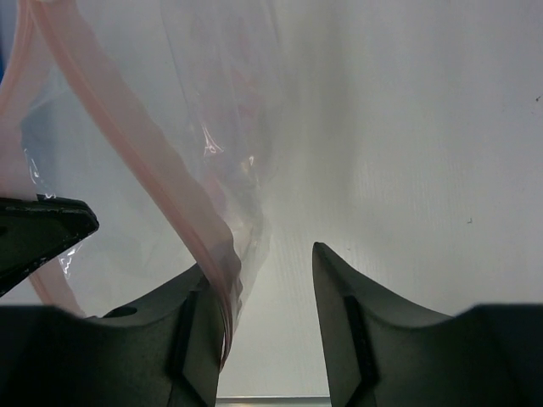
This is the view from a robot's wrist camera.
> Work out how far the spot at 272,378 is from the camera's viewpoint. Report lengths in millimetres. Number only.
386
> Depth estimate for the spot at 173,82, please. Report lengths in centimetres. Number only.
34.3
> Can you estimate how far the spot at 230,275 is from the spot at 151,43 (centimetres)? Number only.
30.3
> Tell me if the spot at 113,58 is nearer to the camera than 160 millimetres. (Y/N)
N.
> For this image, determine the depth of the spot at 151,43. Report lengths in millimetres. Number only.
340
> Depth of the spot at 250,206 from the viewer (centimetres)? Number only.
35.2
